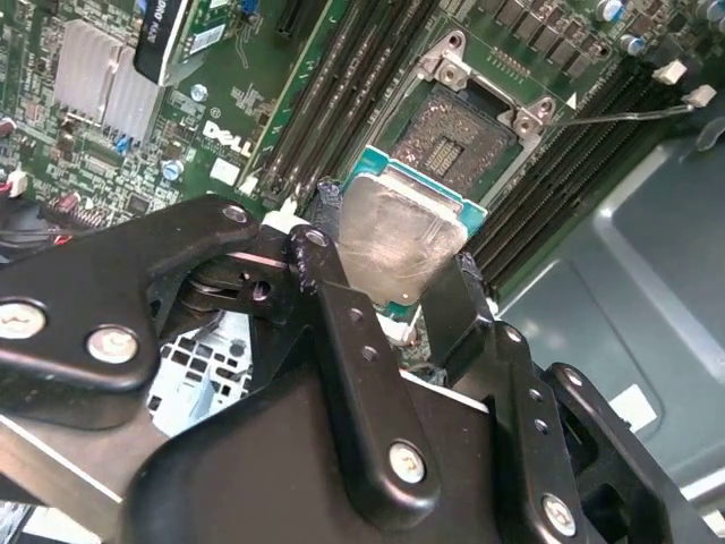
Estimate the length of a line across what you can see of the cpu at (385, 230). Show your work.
Real size ≈ 3.9 cm
Endpoints: (341, 205), (444, 263)
Apparent size = √((444 - 341)² + (263 - 205)²) = 118 px
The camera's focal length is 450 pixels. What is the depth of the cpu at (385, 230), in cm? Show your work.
Depth = focal length · real size / apparent size = 450 · 3.9 / 118 = 14.9 cm
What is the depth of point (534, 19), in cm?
19.3
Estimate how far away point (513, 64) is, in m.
0.208
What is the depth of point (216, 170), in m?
0.242
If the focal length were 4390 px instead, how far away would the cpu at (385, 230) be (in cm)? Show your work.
Depth = focal length · real size / apparent size = 4390 · 3.9 / 118 = 145.1 cm
